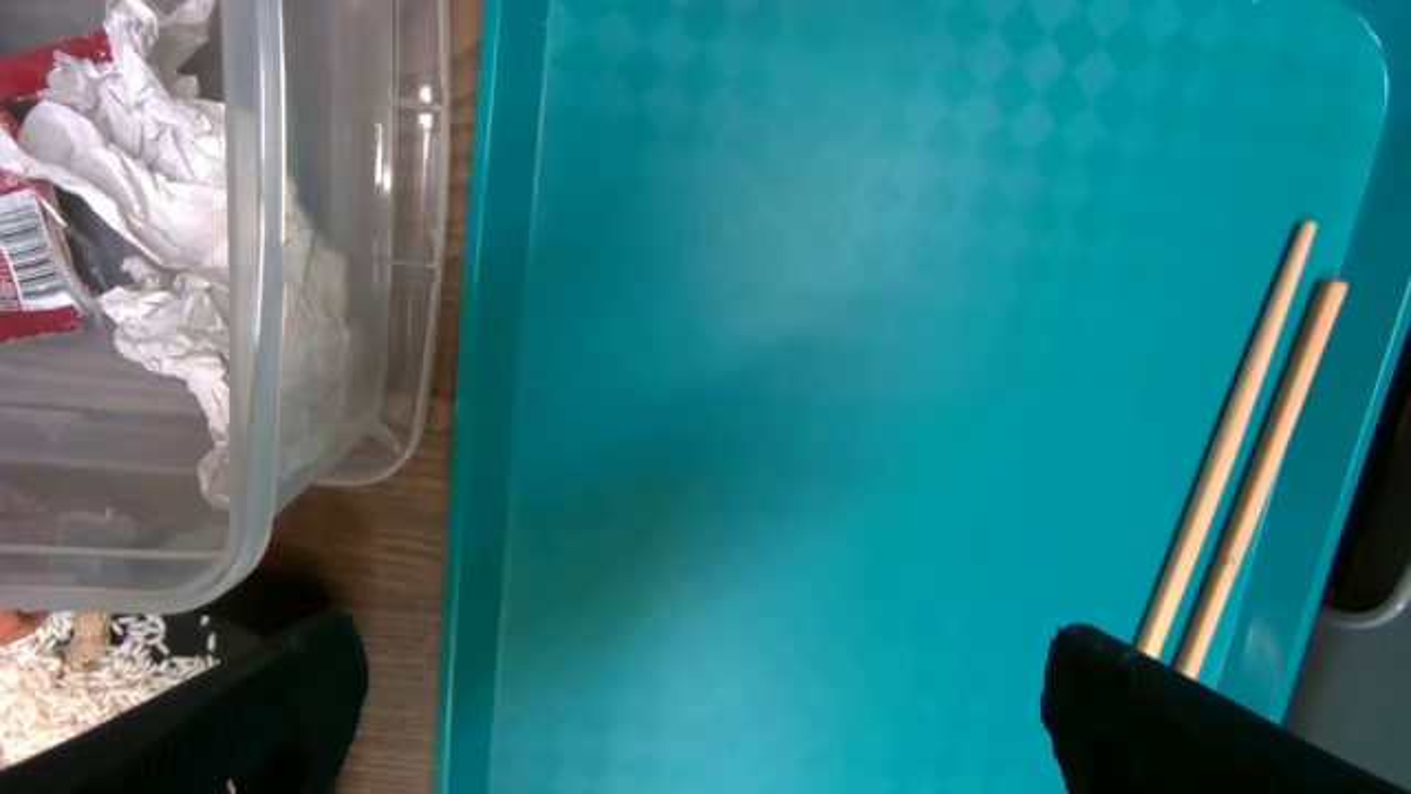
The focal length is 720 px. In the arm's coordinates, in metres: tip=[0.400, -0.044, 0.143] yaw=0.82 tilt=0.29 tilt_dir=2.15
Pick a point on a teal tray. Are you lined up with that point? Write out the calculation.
Teal tray: at (878, 232)
Spot straight below the gripper: (673, 422)
Gap right in the image ≈ 0.066 m
Gap up in the image ≈ 0.063 m
Image right, in the arm's axes = (cos(yaw), sin(yaw)) = (cos(0.82), sin(0.82)) = (0.682, 0.731)
Image up, in the arm's axes = (-sin(yaw), cos(yaw)) = (-0.731, 0.682)
Move = gap right * image right + gap up * image up = 0.066 * (0.682, 0.731) + 0.063 * (-0.731, 0.682) = (-0.001, 0.091) m
Target = tip + move = (0.400, -0.044) + (-0.001, 0.091) = (0.399, 0.047) m
Distance to move = sqrt((-0.001)^2 + 0.091^2) = 0.091 m
Lined up (within 0.02 m)? 0.091 >= 0.02, so no
